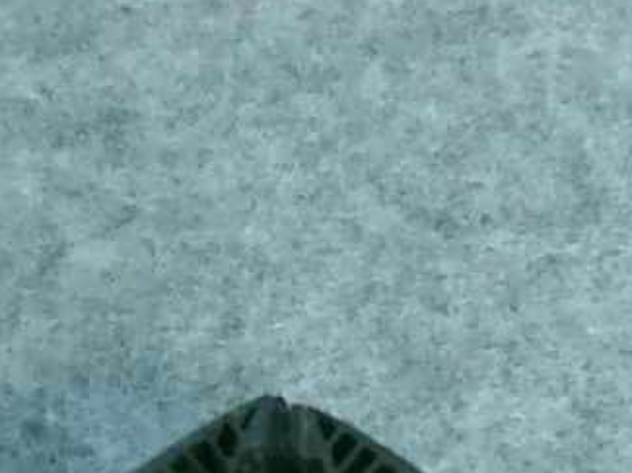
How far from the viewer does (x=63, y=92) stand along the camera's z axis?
0.570ft

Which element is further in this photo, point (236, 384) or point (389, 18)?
point (389, 18)

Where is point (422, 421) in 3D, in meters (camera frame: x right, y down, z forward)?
(0.019, 0.033, 0.154)

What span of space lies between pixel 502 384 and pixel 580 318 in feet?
0.065

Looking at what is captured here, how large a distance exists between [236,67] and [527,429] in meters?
0.089

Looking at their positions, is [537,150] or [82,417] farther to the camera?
[537,150]

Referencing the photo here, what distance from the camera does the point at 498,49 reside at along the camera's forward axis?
0.590 feet

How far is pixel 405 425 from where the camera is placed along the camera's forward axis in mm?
153

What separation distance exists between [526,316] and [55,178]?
0.092 metres

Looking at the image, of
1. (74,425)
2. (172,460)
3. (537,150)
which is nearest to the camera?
(172,460)

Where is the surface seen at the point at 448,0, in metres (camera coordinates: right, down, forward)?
(0.028, -0.049, 0.184)

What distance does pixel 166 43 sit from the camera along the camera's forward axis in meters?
0.178

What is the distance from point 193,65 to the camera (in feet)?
0.579

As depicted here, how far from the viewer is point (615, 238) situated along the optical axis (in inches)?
6.55

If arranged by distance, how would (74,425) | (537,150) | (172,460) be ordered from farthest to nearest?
(537,150), (74,425), (172,460)

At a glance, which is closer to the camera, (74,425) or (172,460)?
(172,460)

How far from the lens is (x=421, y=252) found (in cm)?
16.4

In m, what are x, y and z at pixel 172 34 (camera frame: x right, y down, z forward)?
(-0.029, -0.041, 0.179)

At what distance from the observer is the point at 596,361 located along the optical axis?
15.8cm

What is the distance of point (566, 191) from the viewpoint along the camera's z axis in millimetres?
169

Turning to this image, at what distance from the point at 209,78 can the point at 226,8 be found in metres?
0.017
